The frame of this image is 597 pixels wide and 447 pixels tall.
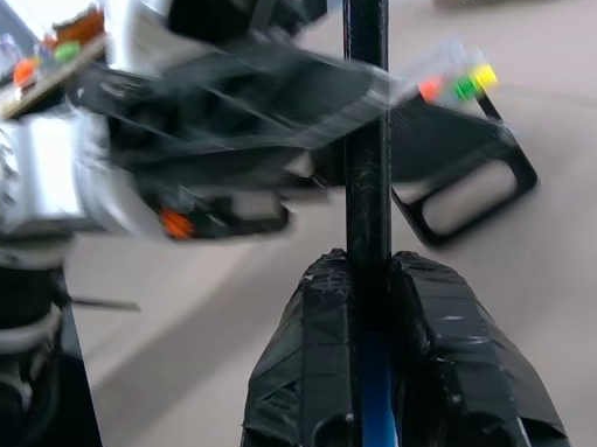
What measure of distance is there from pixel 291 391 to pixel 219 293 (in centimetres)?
27.4

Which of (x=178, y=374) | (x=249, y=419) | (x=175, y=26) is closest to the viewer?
(x=249, y=419)

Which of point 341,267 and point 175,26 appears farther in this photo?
point 175,26

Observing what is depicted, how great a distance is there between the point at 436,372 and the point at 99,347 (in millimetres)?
335

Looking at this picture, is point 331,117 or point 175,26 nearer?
point 331,117

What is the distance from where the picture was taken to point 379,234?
9.1 centimetres

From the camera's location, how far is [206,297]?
32.8cm

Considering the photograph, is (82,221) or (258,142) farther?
(82,221)

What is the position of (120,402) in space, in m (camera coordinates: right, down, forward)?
(-0.111, 0.112, 0.291)

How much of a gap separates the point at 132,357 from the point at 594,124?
1.103 feet

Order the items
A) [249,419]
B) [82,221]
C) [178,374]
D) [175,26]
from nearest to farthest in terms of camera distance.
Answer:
[249,419], [175,26], [82,221], [178,374]

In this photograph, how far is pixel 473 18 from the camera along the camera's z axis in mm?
454

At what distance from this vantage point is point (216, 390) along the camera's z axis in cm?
26.5

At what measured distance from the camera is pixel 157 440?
10.15 inches

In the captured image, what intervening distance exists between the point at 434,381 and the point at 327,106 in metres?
0.051

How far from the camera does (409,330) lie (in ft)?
0.225

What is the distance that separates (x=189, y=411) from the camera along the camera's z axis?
262mm

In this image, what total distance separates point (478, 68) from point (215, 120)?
0.175 m

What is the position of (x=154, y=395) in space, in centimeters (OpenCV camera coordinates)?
(-8.8, 10.5, 28.3)

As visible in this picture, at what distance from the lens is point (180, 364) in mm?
292

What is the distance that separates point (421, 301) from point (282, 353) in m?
0.023

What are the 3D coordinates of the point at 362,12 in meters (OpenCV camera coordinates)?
(0.012, -0.039, 0.086)

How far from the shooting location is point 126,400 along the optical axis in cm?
29.0
